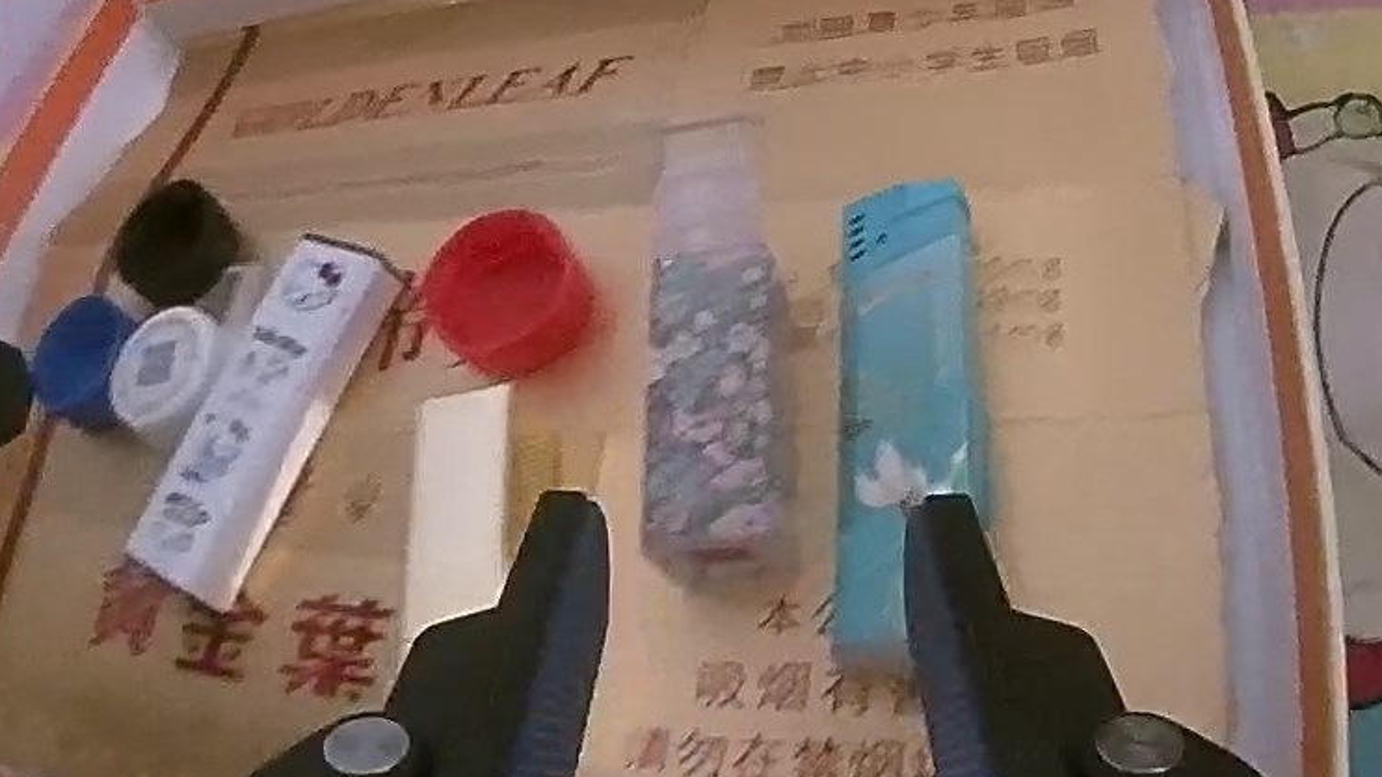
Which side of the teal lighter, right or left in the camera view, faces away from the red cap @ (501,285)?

right

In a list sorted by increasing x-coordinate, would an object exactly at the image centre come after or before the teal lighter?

before

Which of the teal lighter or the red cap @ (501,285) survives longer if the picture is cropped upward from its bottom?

the red cap

